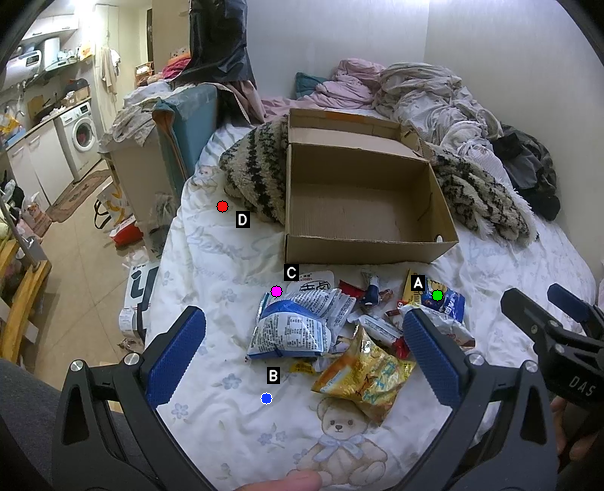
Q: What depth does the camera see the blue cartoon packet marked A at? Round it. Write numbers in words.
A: Twelve inches.
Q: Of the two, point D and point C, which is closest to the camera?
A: Point C.
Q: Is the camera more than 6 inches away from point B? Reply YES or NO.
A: YES.
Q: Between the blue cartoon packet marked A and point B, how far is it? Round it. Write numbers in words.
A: Eleven inches.
